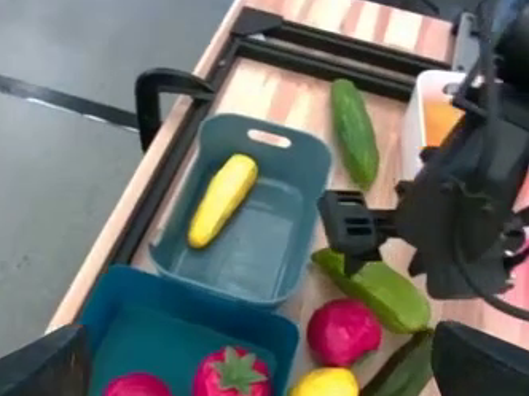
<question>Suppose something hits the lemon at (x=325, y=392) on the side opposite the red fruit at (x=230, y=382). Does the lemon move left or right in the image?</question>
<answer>Left.</answer>
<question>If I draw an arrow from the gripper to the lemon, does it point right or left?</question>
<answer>Right.</answer>
